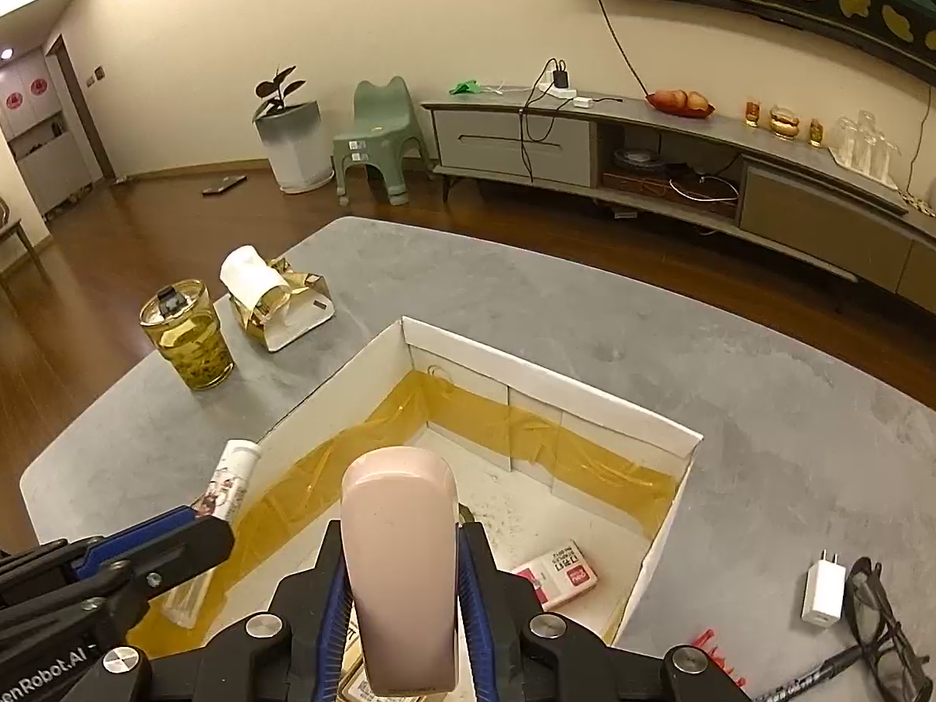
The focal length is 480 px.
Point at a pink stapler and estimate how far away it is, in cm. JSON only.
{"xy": [399, 561], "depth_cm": 9.4}
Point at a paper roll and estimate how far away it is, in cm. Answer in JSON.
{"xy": [252, 275], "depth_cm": 52.5}
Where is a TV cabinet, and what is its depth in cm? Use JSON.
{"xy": [675, 157], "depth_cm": 133.0}
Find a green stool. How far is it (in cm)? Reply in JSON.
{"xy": [381, 134], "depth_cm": 171.4}
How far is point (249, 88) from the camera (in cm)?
229.2
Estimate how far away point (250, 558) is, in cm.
31.5
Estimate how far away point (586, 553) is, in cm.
31.7
